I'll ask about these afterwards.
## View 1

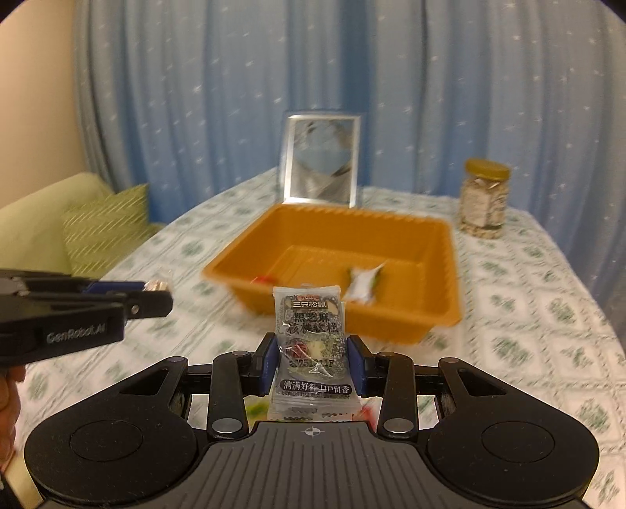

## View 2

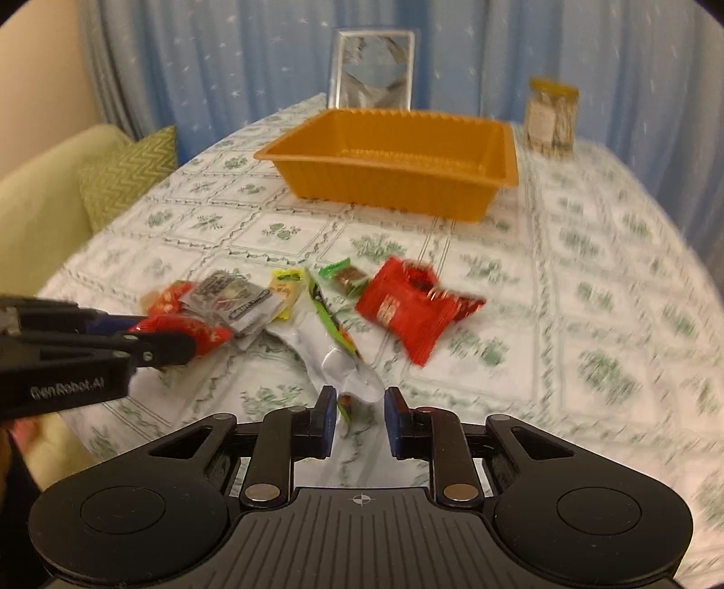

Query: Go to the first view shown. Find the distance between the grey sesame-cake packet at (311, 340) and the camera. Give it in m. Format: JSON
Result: {"value_m": 0.137}
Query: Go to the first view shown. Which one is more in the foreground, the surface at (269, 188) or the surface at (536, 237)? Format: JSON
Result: {"value": "surface at (536, 237)"}
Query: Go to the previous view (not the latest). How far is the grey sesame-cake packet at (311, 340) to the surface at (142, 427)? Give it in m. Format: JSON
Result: {"value_m": 0.094}
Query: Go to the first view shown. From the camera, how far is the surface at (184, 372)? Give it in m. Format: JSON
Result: {"value_m": 0.081}
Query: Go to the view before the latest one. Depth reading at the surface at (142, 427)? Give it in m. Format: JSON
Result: {"value_m": 0.050}
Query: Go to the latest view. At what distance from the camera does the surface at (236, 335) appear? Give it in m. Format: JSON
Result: {"value_m": 0.217}
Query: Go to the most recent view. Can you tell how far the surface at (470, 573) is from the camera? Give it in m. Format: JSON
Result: {"value_m": 0.037}
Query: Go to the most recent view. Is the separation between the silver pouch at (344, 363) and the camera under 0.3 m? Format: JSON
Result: {"value": true}
